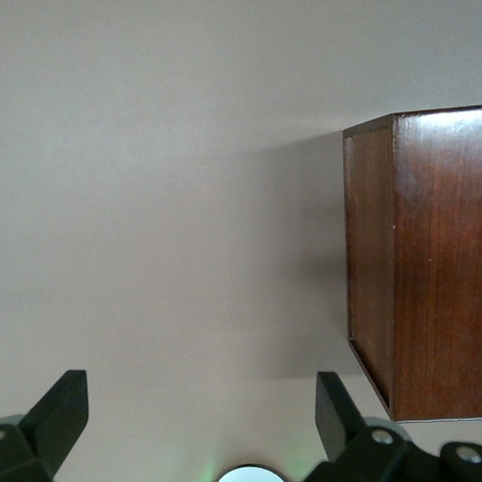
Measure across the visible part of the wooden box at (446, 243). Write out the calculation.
Physical size: about 33.7 cm
Endpoints: (443, 111), (451, 418)
Size in the image = sqrt((451 - 443)^2 + (418 - 111)^2) = 307 px
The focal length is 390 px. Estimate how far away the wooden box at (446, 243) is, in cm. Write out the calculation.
Depth = focal length * physical size / size in the image = 390 * 33.7 / 307 = 42.8 cm
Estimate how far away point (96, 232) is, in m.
0.642
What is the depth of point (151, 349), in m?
0.679
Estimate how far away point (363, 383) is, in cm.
66.7
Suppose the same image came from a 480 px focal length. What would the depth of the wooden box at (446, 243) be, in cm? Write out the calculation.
Depth = focal length * physical size / size in the image = 480 * 33.7 / 307 = 52.7 cm
